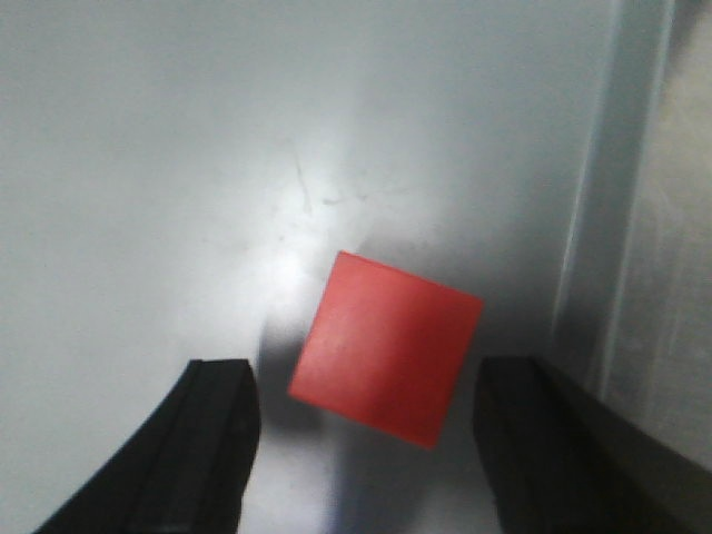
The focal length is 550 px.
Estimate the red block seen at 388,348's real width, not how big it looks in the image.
It measures about 1.4 in.
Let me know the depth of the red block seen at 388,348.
4.9 in, roughly.
